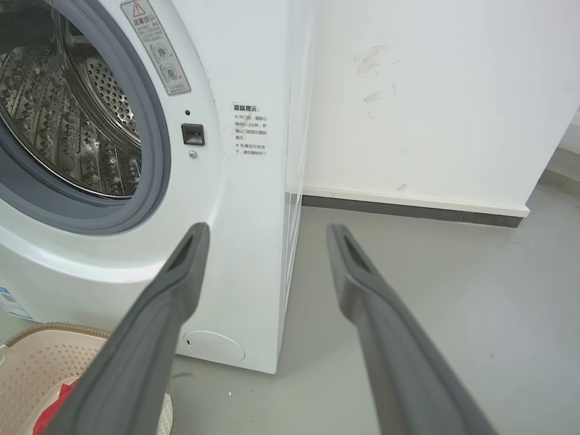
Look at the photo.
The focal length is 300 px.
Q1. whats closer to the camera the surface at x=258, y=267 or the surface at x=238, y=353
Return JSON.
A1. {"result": "surface at x=258, y=267"}

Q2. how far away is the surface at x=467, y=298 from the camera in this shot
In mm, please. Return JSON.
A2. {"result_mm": 748}

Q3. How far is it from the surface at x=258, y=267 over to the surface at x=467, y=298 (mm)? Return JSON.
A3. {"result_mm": 611}

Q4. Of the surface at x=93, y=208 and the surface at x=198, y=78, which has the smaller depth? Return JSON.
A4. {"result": "surface at x=198, y=78"}

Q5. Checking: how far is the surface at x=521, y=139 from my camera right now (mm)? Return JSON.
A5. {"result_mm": 812}

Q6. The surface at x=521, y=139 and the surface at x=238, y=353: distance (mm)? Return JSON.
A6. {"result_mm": 878}

